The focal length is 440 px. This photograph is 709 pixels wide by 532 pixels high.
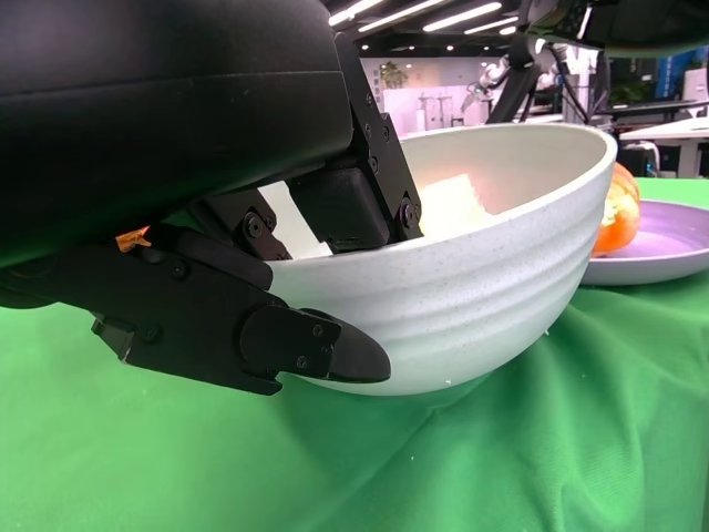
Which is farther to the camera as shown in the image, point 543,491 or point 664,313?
point 664,313

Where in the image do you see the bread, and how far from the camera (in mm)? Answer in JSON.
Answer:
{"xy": [620, 204], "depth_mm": 291}

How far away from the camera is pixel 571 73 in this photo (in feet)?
7.787

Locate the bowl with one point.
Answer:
(487, 278)

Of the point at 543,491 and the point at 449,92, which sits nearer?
the point at 543,491

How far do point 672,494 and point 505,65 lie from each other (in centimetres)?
240.5

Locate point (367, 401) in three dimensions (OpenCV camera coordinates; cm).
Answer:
(0.3, 6.4, 20.8)

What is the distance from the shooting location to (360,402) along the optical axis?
0.683 ft

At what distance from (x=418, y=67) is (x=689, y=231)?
6.611 metres

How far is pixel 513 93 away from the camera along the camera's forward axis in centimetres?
192.3

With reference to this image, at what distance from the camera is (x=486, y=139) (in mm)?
270

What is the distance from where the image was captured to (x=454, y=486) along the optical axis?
15.6 cm

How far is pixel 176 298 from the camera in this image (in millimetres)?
88

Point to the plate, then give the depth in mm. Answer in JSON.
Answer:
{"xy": [665, 237], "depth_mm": 372}

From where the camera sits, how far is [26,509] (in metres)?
0.168

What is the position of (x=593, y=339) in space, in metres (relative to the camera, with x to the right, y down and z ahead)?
(0.121, 0.038, 0.226)

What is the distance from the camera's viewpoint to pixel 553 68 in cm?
253.5

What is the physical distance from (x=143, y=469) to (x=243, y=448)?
0.042 meters

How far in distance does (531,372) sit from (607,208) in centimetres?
14.7

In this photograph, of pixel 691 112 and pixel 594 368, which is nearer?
pixel 594 368
